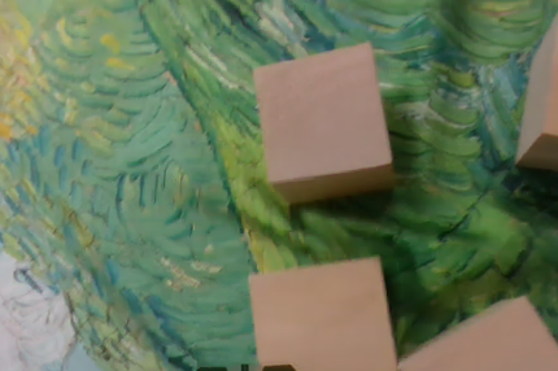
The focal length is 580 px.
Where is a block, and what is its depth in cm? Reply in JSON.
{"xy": [327, 155], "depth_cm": 27.0}
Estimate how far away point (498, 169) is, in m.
0.31
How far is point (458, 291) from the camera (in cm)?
29.8
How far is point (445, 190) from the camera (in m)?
0.31
